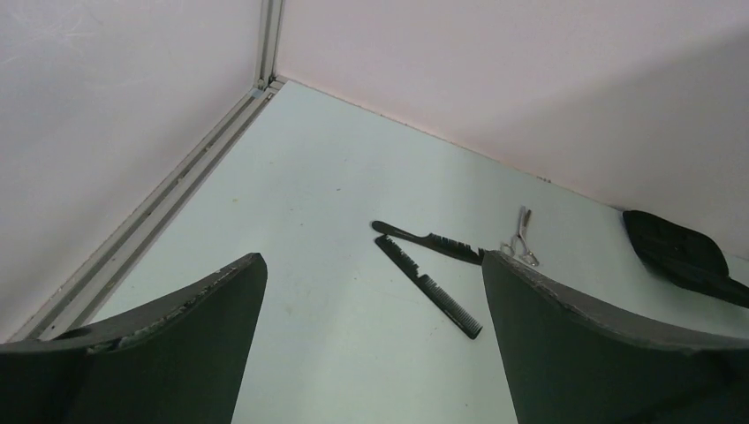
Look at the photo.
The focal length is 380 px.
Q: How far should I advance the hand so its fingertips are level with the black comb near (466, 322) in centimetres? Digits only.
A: 12.5
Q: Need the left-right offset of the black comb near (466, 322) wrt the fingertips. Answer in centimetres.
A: right: 11.8
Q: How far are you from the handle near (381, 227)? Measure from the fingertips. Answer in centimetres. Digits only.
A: 40.8
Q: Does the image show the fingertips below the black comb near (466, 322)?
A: no
